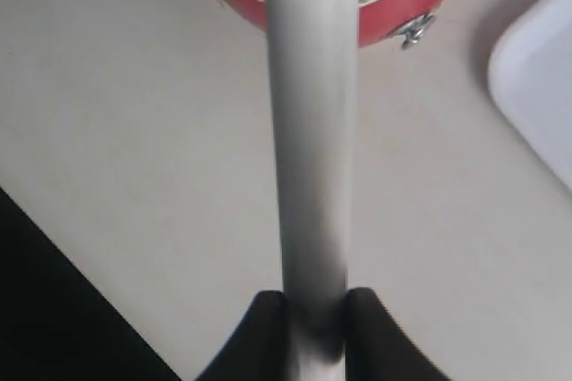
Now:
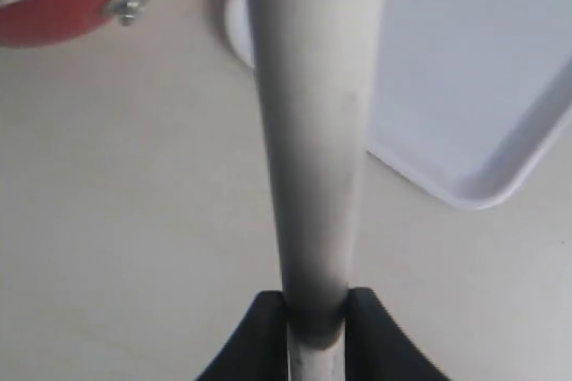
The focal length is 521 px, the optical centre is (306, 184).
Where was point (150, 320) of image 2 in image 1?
hidden
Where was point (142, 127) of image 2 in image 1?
[365, 142]
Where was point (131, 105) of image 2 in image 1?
[362, 119]
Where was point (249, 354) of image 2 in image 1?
on the gripper
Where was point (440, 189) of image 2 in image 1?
out of view
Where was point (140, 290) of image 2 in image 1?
hidden
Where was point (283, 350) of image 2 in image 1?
on the gripper
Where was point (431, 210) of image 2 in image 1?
out of view
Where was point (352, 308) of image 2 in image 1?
on the gripper
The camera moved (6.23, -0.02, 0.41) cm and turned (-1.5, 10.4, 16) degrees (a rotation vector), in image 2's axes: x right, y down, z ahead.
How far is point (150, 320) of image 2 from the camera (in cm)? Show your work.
In image 1: hidden, so can't triangulate
Depth by eye ≈ 30.9 cm
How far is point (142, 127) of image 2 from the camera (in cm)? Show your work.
In image 1: (365, 142)
Lens distortion: small
Corrected for the turn = (365, 142) rotated by (1.5, -10.4, -16) degrees = (256, 127)
Disparity in x = 256 - 142 = 114 px
Pixels from centre = 256 - 306 = -50 px
Depth = (focal length · move right - pixels from centre · move ahead) / disparity = (521 · 6.23 - (-50) · 0.41) / 114 = (3245.83 - (-20.5)) / 114 = 3266.33 / 114 = 28.7 cm
